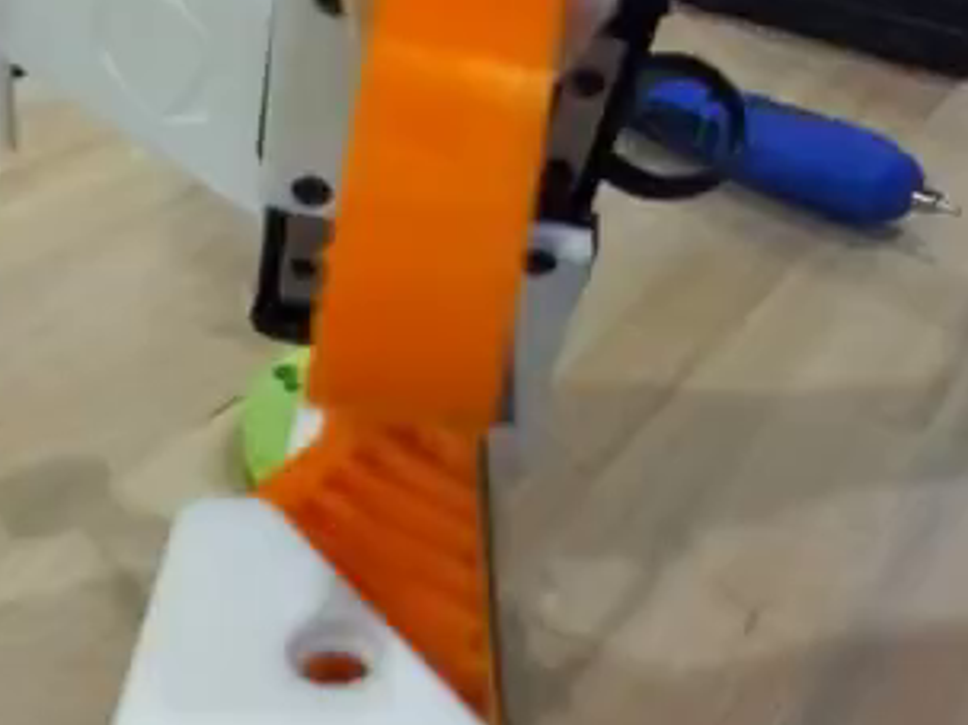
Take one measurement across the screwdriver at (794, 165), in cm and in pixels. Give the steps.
True size ~ 4.6 cm
Opposite edges: (781, 201), (814, 114)
Size in the image = sqrt((814 - 781)**2 + (201 - 114)**2) = 93 px
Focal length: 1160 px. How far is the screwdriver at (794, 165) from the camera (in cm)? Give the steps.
Depth = focal length * true size / size in the image = 1160 * 4.6 / 93 = 57.4 cm
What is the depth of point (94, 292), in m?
0.514
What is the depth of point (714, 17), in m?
0.836
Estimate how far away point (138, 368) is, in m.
0.471
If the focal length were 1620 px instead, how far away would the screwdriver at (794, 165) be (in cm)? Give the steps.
Depth = focal length * true size / size in the image = 1620 * 4.6 / 93 = 80.1 cm
